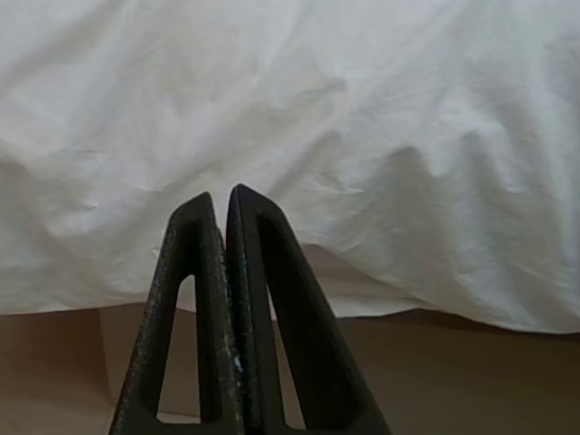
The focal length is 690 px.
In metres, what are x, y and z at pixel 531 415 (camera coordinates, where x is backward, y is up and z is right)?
(-0.860, -0.230, 0.274)

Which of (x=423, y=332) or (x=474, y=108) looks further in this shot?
(x=423, y=332)

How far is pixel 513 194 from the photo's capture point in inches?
20.71

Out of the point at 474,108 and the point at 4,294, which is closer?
the point at 474,108

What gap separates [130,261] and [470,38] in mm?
291

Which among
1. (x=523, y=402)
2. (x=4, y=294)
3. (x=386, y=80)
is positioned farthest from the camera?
(x=523, y=402)

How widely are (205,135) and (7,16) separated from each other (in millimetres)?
178

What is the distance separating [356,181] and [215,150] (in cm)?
10.2

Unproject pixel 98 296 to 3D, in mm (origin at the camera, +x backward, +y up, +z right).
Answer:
(-575, -67, -164)

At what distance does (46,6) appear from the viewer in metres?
0.508

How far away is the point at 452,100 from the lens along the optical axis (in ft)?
1.626

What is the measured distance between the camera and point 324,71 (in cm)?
49.5

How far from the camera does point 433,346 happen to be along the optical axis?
0.793 metres

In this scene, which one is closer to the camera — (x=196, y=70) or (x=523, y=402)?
(x=196, y=70)

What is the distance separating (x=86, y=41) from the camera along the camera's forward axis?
1.672ft

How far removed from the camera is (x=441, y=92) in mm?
494

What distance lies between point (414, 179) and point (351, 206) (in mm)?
46

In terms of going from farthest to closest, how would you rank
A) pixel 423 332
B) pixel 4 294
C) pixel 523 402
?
pixel 523 402 → pixel 423 332 → pixel 4 294

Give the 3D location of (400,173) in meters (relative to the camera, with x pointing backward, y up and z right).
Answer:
(-0.499, 0.030, 0.072)

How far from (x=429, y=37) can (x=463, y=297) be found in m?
0.213

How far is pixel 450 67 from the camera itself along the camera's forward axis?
0.494 m

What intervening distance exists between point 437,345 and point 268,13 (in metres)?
0.437

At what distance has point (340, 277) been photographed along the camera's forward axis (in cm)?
60.2
